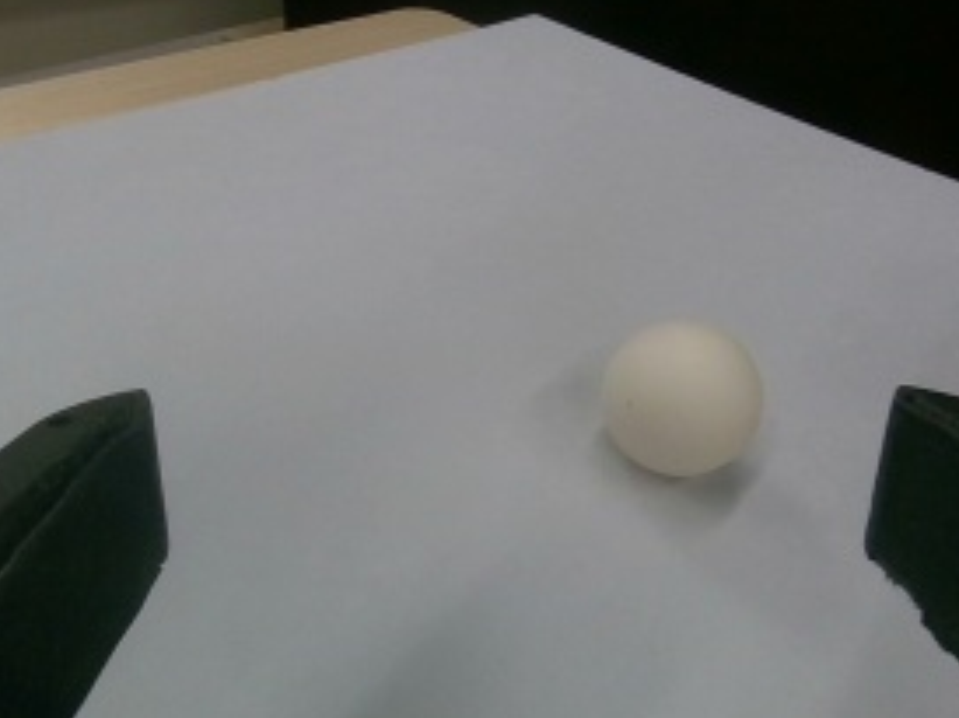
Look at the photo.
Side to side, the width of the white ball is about 1.5 inches.
